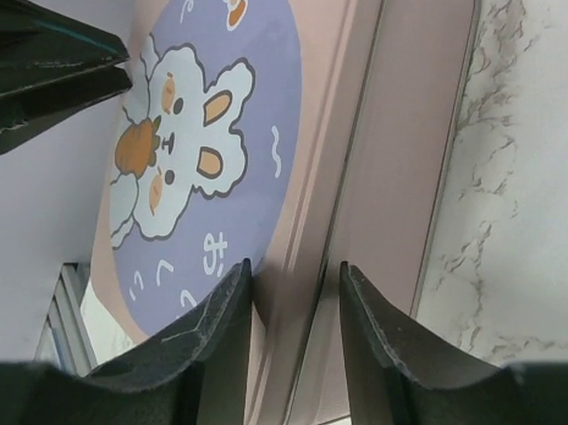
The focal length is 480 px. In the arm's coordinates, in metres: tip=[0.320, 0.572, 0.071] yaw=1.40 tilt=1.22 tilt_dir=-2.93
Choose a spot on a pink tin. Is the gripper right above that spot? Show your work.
Pink tin: pixel (298, 49)
Going straight down, the gripper lands at: (297, 276)
Error right in the picture ~ 0.010 m
Error up in the picture ~ 0.071 m
Picture right, in the arm's axes = (cos(yaw), sin(yaw)) = (cos(1.40), sin(1.40)) = (0.170, 0.985)
Picture up, in the arm's axes = (-sin(yaw), cos(yaw)) = (-0.985, 0.170)
Move = error right * picture right + error up * picture up = 0.010 * (0.170, 0.985) + 0.071 * (-0.985, 0.170) = (-0.068, 0.022) m
Goal = tip + move = (0.320, 0.572) + (-0.068, 0.022) = (0.252, 0.594) m
Length of the move = sqrt((-0.068)**2 + 0.022**2) = 0.071 m
Lined up (within 0.02 m)? 0.071 >= 0.02, so no
